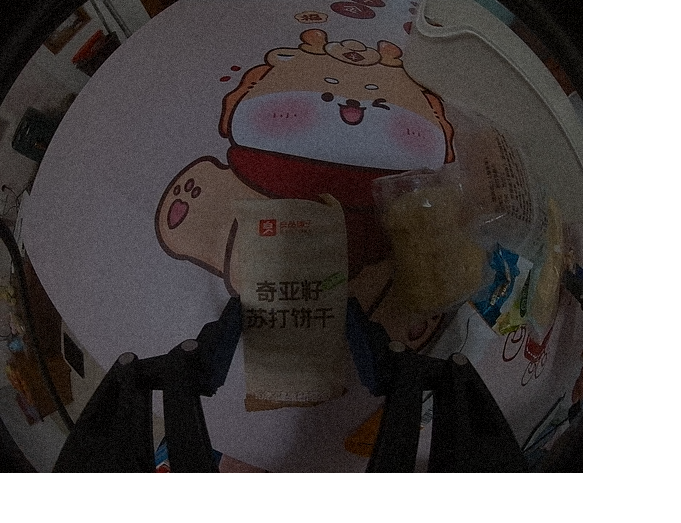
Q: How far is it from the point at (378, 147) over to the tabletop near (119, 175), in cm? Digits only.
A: 19.2
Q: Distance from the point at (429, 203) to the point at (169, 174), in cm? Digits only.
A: 15.9
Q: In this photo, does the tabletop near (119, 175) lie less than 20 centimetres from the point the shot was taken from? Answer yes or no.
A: Yes
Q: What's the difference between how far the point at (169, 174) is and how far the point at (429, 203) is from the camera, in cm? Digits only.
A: 3.3
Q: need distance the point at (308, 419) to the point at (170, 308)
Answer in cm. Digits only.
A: 11.7
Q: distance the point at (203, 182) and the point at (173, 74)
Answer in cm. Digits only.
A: 12.9
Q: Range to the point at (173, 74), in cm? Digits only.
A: 13.9
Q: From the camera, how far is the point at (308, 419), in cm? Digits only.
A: 11.7
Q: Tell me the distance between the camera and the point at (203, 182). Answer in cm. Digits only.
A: 13.0
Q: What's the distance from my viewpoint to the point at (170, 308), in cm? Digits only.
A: 12.5
